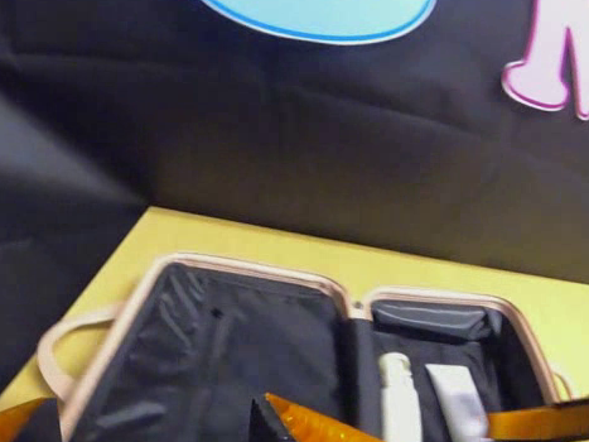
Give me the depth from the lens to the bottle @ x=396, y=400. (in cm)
35 cm from the camera.
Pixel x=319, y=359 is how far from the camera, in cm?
Roughly 37 cm from the viewpoint.
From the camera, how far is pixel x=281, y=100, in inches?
18 in, roughly.
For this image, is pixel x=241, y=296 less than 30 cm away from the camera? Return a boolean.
false
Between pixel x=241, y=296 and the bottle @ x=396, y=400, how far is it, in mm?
About 204 mm.
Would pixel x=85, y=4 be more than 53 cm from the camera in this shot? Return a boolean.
false
